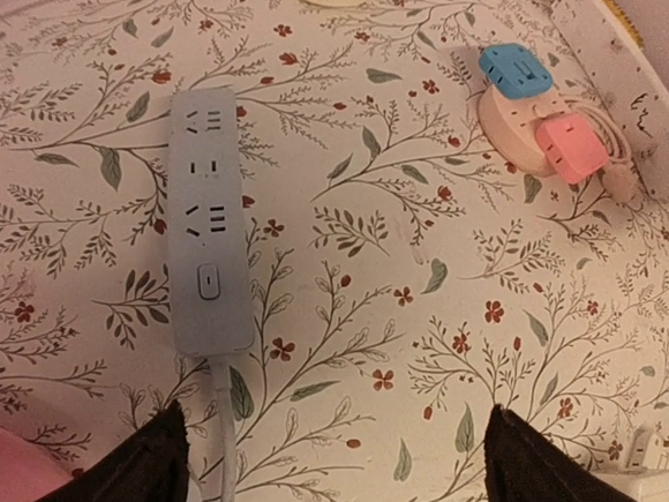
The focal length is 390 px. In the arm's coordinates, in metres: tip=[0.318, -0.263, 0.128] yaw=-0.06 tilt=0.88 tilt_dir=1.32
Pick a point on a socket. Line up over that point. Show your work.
Socket: at (207, 247)
Going straight down, the gripper lands at: (288, 416)
Offset right in the picture ≈ -0.049 m
Offset up in the picture ≈ 0.086 m
Picture right, in the arm's axes = (cos(yaw), sin(yaw)) = (cos(-0.06), sin(-0.06)) = (0.998, -0.060)
Picture up, in the arm's axes = (-sin(yaw), cos(yaw)) = (0.060, 0.998)
Move = offset right × picture right + offset up × picture up = -0.049 × (0.998, -0.060) + 0.086 × (0.060, 0.998) = (-0.044, 0.089) m
New position = tip + move = (0.318, -0.263) + (-0.044, 0.089) = (0.274, -0.174) m
Distance to move = √((-0.044)² + 0.089²) = 0.099 m
Lined up before moving (within 0.02 m)? 0.099 ≥ 0.02, so no
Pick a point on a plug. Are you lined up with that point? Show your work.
Plug: at (512, 67)
Going straight down, the gripper lands at: (288, 416)
Offset right in the picture ≈ 0.175 m
Offset up in the picture ≈ 0.263 m
Picture right, in the arm's axes = (cos(yaw), sin(yaw)) = (cos(-0.06), sin(-0.06)) = (0.998, -0.060)
Picture up, in the arm's axes = (-sin(yaw), cos(yaw)) = (0.060, 0.998)
Move = offset right × picture right + offset up × picture up = 0.175 × (0.998, -0.060) + 0.263 × (0.060, 0.998) = (0.190, 0.252) m
New position = tip + move = (0.318, -0.263) + (0.190, 0.252) = (0.508, -0.011) m
Distance to move = √(0.190² + 0.252²) = 0.316 m
Lined up (within 0.02 m)? 0.316 ≥ 0.02, so no
